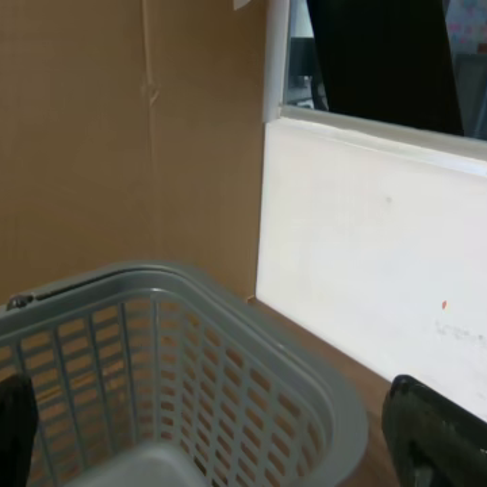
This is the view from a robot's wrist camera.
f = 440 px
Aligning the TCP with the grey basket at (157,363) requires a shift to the left.
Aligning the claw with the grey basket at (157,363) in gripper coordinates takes 5.6 cm to the left and 26.6 cm down.
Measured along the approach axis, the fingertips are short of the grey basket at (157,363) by 31.4 cm.
